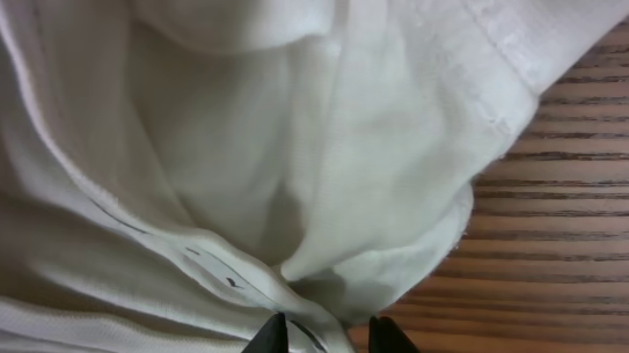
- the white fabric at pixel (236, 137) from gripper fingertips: 58 mm
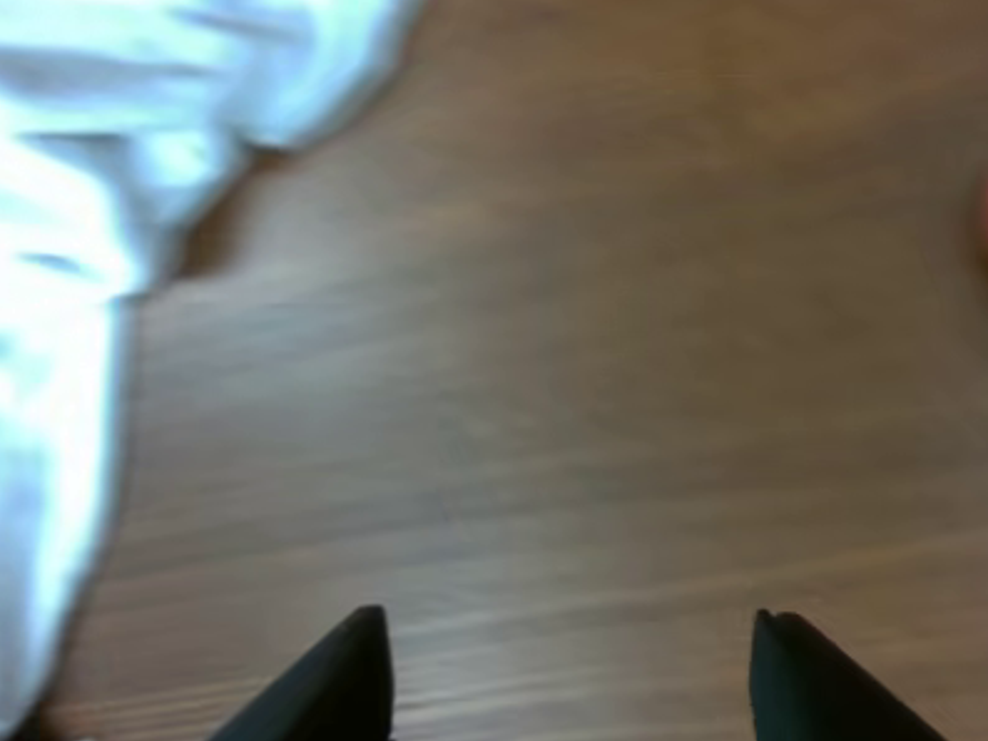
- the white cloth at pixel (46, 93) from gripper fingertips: 250 mm
